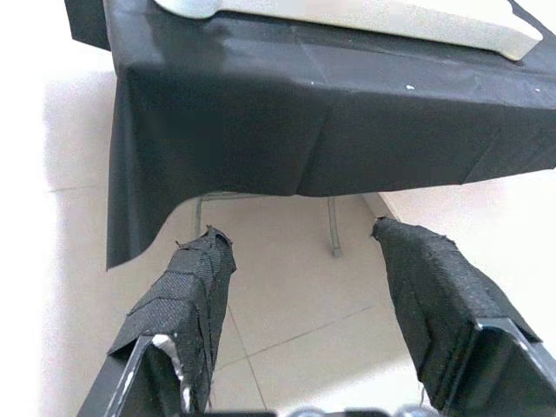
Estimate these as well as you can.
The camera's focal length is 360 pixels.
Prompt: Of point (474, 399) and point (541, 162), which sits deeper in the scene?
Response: Point (541, 162).

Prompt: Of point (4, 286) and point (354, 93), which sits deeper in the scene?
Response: Point (4, 286).

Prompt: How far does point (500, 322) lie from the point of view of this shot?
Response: 6.1 cm.

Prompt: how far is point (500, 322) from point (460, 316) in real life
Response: 0.6 cm.

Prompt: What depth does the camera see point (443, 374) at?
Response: 6.8 cm.

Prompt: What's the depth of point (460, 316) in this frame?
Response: 6.4 cm.

